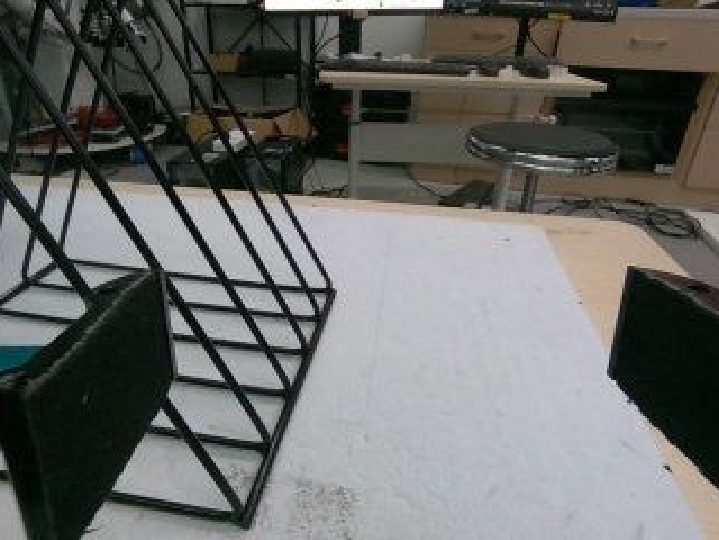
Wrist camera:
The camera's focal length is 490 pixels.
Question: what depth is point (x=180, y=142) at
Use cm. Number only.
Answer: 316.9

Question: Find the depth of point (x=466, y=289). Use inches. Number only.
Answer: 12.6

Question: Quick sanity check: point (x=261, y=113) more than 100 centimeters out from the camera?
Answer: Yes.

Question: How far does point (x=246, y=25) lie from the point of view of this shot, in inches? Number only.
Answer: 121.3

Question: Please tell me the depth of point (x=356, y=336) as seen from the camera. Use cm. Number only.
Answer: 26.8

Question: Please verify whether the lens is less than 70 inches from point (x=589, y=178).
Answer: No.

